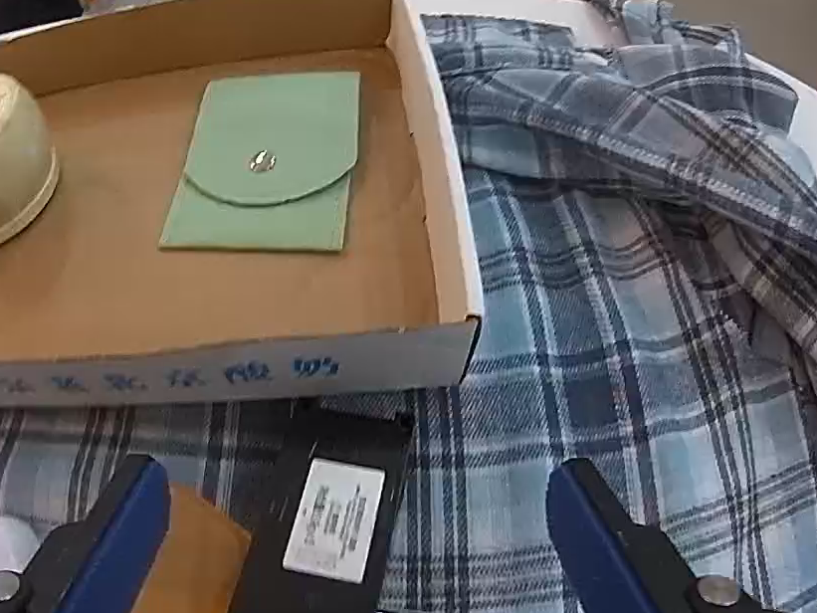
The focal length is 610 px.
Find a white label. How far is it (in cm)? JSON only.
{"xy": [329, 533], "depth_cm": 14.0}
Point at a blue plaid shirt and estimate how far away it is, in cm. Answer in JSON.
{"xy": [651, 334], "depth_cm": 19.5}
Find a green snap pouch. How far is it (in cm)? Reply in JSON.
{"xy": [267, 166], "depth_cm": 23.5}
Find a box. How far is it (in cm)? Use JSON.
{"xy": [455, 194], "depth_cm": 17.6}
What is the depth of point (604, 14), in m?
0.320
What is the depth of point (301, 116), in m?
0.247
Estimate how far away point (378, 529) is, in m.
0.142
